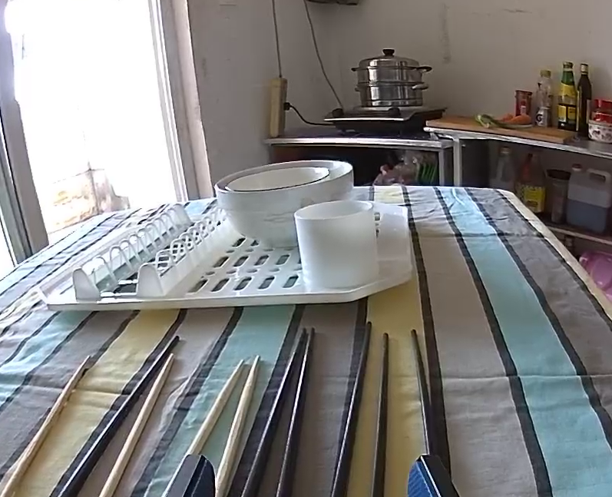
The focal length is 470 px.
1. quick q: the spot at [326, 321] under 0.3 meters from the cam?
No.
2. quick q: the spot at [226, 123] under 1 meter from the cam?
No.
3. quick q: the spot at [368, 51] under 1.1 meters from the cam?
No.
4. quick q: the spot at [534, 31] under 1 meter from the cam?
No.
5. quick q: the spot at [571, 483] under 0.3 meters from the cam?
Yes.
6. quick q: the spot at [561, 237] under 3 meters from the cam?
Yes.
